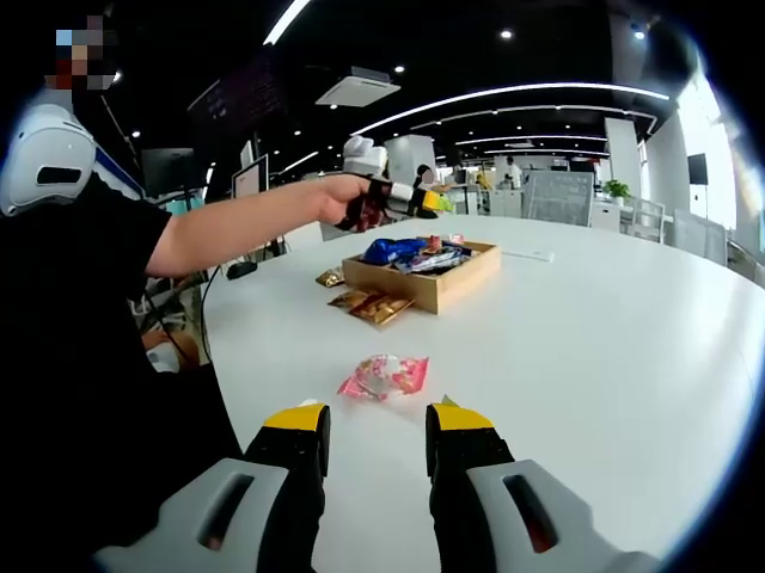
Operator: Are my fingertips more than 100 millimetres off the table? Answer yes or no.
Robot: No
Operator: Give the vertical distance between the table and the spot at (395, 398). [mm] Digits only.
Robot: 0
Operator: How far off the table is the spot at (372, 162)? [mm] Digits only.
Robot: 203
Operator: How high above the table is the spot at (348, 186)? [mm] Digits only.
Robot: 169
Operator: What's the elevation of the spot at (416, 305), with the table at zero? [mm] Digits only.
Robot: 0
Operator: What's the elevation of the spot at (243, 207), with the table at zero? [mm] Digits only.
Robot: 169
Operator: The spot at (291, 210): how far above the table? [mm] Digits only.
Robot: 149
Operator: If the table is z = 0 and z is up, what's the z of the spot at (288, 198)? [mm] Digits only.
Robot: 167
